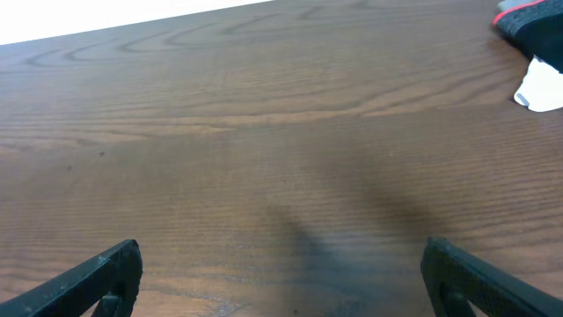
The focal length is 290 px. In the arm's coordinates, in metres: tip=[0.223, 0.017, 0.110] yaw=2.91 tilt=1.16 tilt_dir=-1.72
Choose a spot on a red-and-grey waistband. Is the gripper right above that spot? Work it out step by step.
Red-and-grey waistband: pixel (530, 20)
Spot straight below the gripper: below the image
Gap right in the image ≈ 0.267 m
Gap up in the image ≈ 0.289 m
Image right, in the arm's axes = (cos(yaw), sin(yaw)) = (cos(2.91), sin(2.91)) = (-0.973, 0.230)
Image up, in the arm's axes = (-sin(yaw), cos(yaw)) = (-0.230, -0.973)
Move = gap right × image right + gap up × image up = 0.267 × (-0.973, 0.230) + 0.289 × (-0.230, -0.973) = (-0.326, -0.220) m
Goal = tip + move = (0.223, 0.017) + (-0.326, -0.220) = (-0.103, -0.203) m
Length of the move = √((-0.326)² + (-0.220)²) = 0.393 m
Lined up (within 0.02 m)? 0.393 ≥ 0.02, so no
